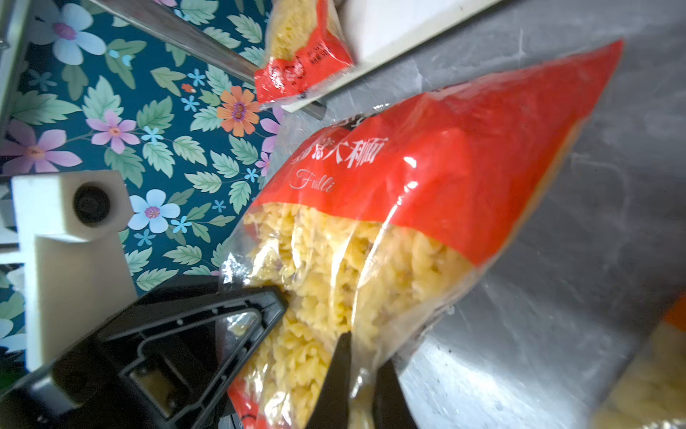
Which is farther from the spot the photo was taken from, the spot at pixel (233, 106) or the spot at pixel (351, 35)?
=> spot at pixel (233, 106)
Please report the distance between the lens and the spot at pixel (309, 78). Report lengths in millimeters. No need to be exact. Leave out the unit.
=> 277
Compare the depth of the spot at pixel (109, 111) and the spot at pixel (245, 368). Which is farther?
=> spot at pixel (109, 111)
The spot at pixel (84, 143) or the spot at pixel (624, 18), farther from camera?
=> spot at pixel (84, 143)
